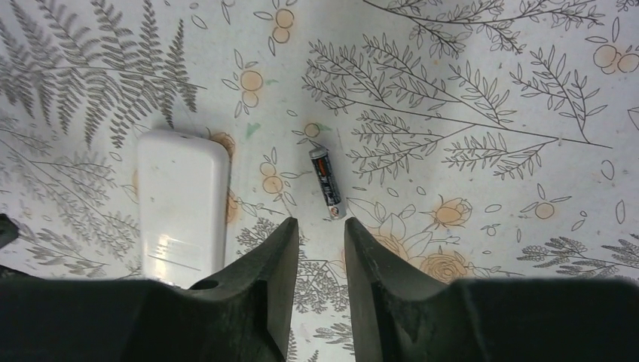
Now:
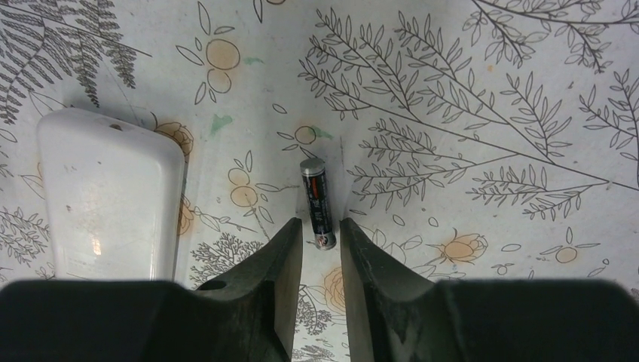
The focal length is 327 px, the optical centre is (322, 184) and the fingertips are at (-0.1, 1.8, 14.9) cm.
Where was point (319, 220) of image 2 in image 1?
[329, 193]
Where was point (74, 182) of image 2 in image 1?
[156, 179]
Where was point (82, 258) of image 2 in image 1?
[159, 241]
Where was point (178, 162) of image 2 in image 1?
[225, 158]
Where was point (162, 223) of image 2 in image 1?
[214, 209]
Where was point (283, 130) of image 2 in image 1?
[296, 129]
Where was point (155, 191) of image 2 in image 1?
[209, 181]
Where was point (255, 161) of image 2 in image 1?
[278, 155]
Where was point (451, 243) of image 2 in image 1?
[440, 208]
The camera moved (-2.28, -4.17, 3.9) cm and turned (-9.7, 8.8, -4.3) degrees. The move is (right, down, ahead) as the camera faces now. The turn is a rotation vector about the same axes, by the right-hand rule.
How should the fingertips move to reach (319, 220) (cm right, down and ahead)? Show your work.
Match in image 1: (329, 193)
Lens distortion: small
Corrected for the turn = (329, 193) rotated by (9.7, -8.8, 4.3) degrees = (280, 136)
Disparity in y = 136 − 220 = -84 px
Pixels from centre = 136 − 184 = -48 px
Depth = (focal length × move down − pixels from centre × move ahead) / disparity = (327 × (-4.17) − (-48) × 3.9) / (-84) = (-1363.59 − (-187.2)) / (-84) = -1176.39 / (-84) = 14.0 cm
Right of the camera = (x − centre x) × depth / focal length = (319 − 322) × 14.0 / 327 = -0.1 cm
Down from the camera = (y − centre y) × depth / focal length = (220 − 184) × 14.0 / 327 = 1.5 cm
From the fingertips = (right, down, depth) − fingertips = (-0.1, 1.5, 14.0) − (-0.1, 1.8, 14.9) = (0.0, -0.3, -0.9) cm
Would the fingertips close on that exact spot? yes
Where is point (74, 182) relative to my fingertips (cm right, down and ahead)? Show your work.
Match in image 1: (156, 179)
Lens distortion: small
Corrected for the turn = (156, 179) rotated by (9.7, -8.8, 4.3) degrees = (85, 103)
Disparity in y = 103 − 182 = -79 px
Pixels from centre = 103 − 184 = -81 px
Depth = (focal length × move down − pixels from centre × move ahead) / disparity = (327 × (-4.17) − (-81) × 3.9) / (-79) = (-1363.59 − (-315.9)) / (-79) = -1047.69 / (-79) = 13.3 cm
Right of the camera ≈ -10.3 cm
Down from the camera ≈ -0.1 cm
From the fingertips = (right, down, depth) − fingertips = (-10.3, -0.1, 13.3) − (-0.1, 1.8, 14.9) = (-10.2, -1.9, -1.6) cm
Would the fingertips close on that exact spot? no
